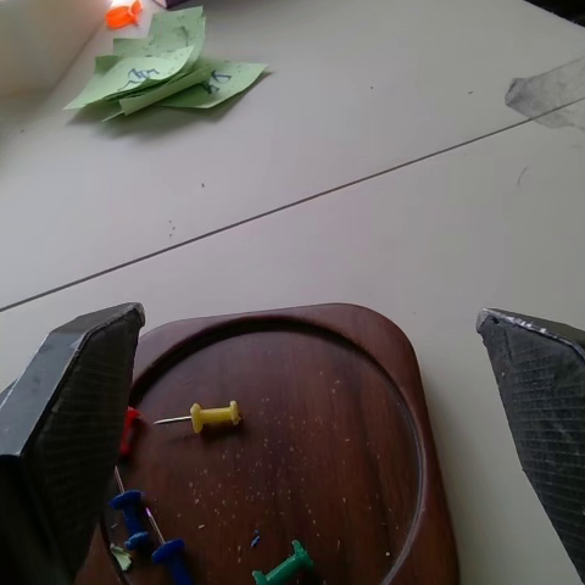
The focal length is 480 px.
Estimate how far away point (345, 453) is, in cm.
12.9
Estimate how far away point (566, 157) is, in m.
0.194
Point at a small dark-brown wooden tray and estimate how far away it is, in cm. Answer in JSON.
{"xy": [328, 466], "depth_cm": 12.8}
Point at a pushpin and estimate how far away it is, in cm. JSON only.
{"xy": [297, 561], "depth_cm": 11.4}
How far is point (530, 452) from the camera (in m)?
0.082
